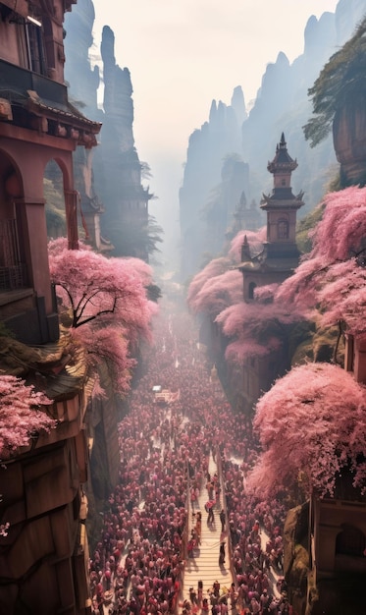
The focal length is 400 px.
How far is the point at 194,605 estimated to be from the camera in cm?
1402

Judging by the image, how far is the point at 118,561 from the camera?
1638cm

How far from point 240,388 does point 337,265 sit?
18741 millimetres

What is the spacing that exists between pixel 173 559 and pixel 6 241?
13320mm

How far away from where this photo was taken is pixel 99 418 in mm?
20719

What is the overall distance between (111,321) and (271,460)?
1092cm

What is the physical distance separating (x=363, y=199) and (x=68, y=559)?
51.6ft

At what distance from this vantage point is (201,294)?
42.4 meters

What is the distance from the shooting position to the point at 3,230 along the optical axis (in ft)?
32.5

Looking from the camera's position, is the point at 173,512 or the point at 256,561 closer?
the point at 256,561

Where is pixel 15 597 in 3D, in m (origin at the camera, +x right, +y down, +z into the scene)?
(-3.28, 5.67, 7.84)

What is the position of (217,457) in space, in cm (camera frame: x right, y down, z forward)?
(203, 883, 2366)

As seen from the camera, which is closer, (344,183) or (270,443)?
(270,443)

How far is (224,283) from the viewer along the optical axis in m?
41.2

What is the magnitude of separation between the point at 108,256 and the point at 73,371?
34.3 metres

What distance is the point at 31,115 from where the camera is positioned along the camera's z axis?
926 cm

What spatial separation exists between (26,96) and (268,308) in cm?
2226

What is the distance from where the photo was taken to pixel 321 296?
15.1m

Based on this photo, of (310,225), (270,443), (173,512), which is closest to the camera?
(270,443)

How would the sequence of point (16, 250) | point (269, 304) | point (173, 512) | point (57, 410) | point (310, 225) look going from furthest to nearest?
point (310, 225)
point (269, 304)
point (173, 512)
point (16, 250)
point (57, 410)

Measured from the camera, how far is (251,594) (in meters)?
14.0

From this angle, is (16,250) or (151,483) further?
(151,483)

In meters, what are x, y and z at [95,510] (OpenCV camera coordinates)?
(-4.11, 9.54, 18.88)
